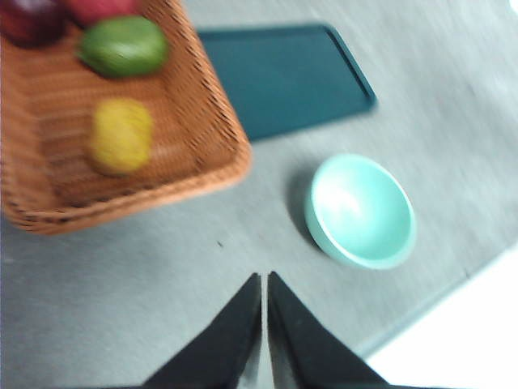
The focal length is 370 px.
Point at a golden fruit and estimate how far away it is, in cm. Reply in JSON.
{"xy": [120, 134], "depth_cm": 30.3}
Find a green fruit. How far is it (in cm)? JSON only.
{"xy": [124, 45], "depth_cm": 33.8}
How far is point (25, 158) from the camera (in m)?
0.293
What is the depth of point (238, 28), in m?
0.481
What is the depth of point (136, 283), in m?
0.315
